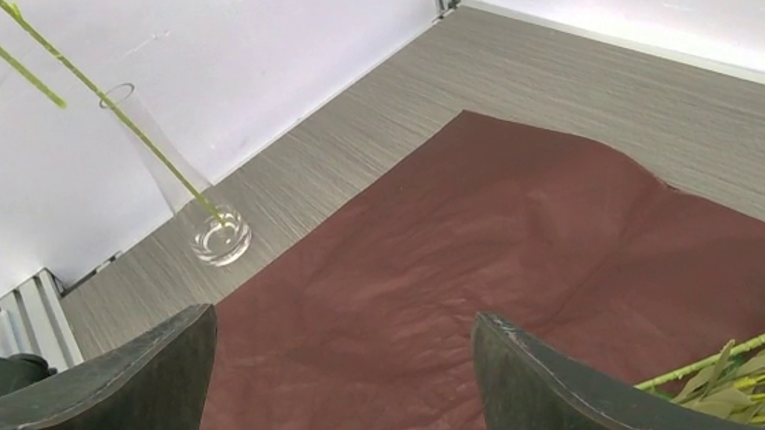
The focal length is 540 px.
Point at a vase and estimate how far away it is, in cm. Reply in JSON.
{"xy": [216, 232], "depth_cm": 61.8}
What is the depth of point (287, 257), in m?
0.577
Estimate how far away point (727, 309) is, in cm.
40.2
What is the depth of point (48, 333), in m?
0.627
